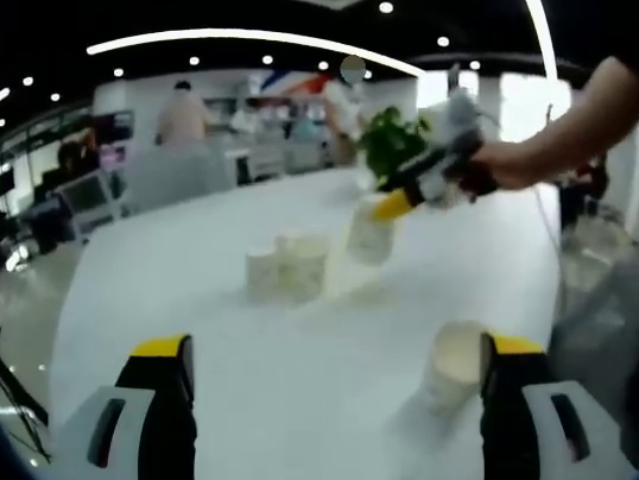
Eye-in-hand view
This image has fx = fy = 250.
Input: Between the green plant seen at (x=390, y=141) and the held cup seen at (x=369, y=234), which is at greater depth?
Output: the green plant
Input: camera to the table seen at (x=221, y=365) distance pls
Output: 27.7 centimetres
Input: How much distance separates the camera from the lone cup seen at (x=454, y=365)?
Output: 16.0 centimetres
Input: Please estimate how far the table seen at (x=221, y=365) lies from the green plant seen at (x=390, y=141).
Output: 72.6 centimetres
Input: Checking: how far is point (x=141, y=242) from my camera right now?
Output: 61.3 centimetres
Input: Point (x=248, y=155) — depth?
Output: 274.2 centimetres
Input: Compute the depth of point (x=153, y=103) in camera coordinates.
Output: 350.3 centimetres
